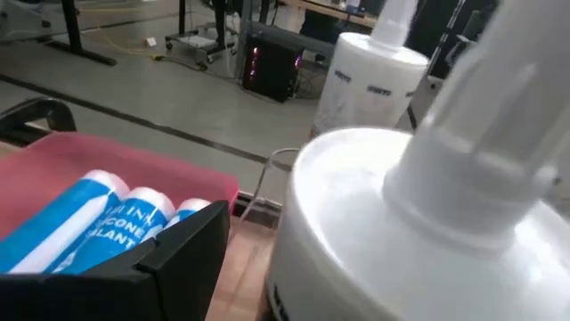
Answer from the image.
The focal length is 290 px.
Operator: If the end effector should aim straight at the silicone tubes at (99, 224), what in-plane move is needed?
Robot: left: 0.167 m; down: 0.075 m
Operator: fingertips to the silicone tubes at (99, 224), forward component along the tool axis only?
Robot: 0.105 m
